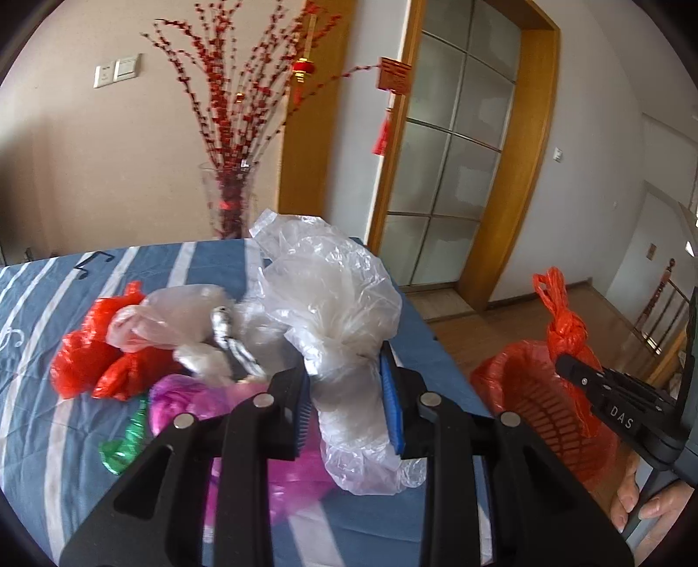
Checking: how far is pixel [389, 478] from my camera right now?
9.9 centimeters
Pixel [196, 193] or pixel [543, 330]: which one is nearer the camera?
Pixel [196, 193]
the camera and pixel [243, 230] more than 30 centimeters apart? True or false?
True
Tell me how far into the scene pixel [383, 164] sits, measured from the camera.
89.0 centimeters
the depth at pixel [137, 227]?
70.8 centimeters
